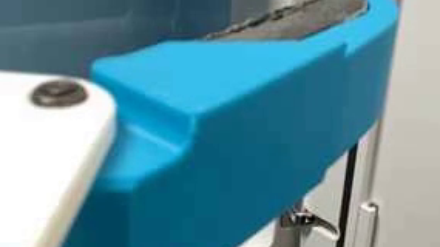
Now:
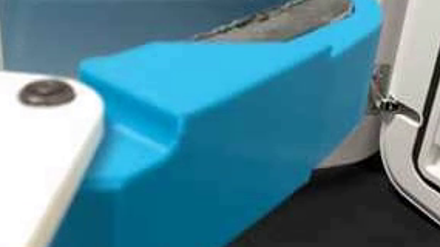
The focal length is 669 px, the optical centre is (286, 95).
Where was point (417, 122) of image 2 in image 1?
[335, 235]
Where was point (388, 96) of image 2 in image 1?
[303, 209]
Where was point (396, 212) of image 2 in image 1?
out of view
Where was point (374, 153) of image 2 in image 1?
out of view
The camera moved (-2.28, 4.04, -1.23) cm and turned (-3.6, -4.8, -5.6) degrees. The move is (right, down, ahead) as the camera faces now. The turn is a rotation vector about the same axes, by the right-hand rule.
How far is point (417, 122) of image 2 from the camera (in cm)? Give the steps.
Same point in image 1: (335, 235)
Lens distortion: small
Without the rotation = (335, 235) rotated by (3.6, 4.8, 5.6) degrees = (379, 200)
Parallax in y = 200 - 122 = 78 px
Pixels from centre = 200 - 95 = 105 px
Depth = (focal length * move down - pixels from centre * move ahead) / parallax = (669 * 4.04 - 105 * (-1.23)) / 78 = (2702.76 - (-129.15)) / 78 = 2831.91 / 78 = 36.3 cm
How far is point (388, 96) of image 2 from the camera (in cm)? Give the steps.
Same point in image 1: (303, 209)
Lens distortion: small
Without the rotation = (303, 209) rotated by (3.6, 4.8, 5.6) degrees = (350, 170)
Parallax in y = 170 - 96 = 74 px
Pixels from centre = 170 - 95 = 75 px
Depth = (focal length * move down - pixels from centre * move ahead) / parallax = (669 * 4.04 - 75 * (-1.23)) / 74 = (2702.76 - (-92.25)) / 74 = 2795.01 / 74 = 37.8 cm
